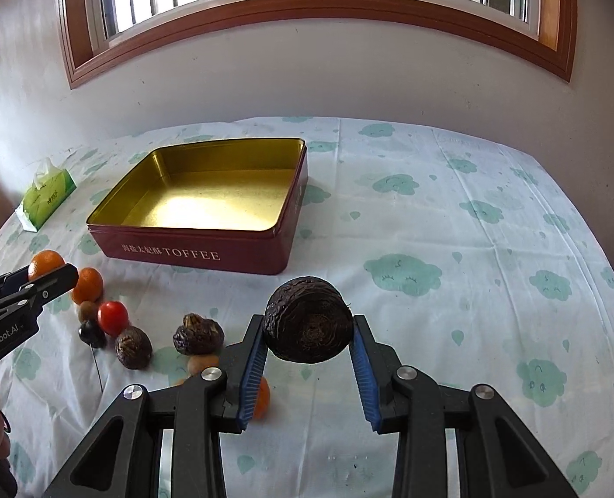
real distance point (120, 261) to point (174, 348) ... 0.14 m
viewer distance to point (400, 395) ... 0.07 m
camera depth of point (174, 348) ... 0.19 m
